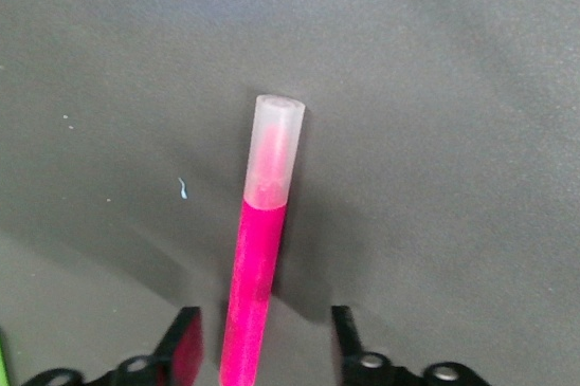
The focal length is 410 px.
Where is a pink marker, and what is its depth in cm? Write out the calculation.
Pixel: (256, 286)
Endpoints: (237, 245), (278, 252)
Apparent size = √((278 - 237)² + (252 - 245)²) = 42 px
Real size ≈ 1.5 cm
Distance = focal length × real size / apparent size = 410 × 1.5 / 42 = 14.6 cm
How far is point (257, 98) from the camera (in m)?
0.133
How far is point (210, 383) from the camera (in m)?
0.194
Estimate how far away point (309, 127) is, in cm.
13.7
